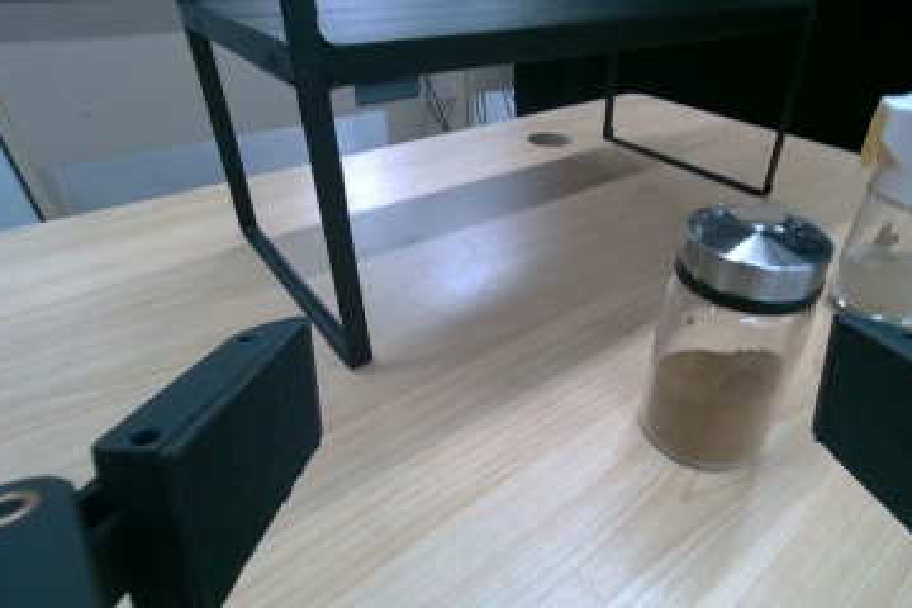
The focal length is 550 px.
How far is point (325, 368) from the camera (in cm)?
32.3
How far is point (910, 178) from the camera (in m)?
0.31
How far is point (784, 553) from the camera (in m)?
0.23
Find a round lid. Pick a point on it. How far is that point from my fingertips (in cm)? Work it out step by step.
Where the fingertips would meet: at (553, 340), depth ≈ 11.4 cm
Round lid: at (753, 257), depth ≈ 21.3 cm
Ahead = object depth - fingertip depth = 21.3 - 11.4 = 9.9 cm
Right of the fingertips ≈ 8.6 cm
Down from the fingertips ≈ -2.6 cm
Straight-line distance = sqrt(ahead^2 + right^2 + down^2) = sqrt(9.9^2 + 8.6^2 + (-2.6)^2) = 13.4 cm
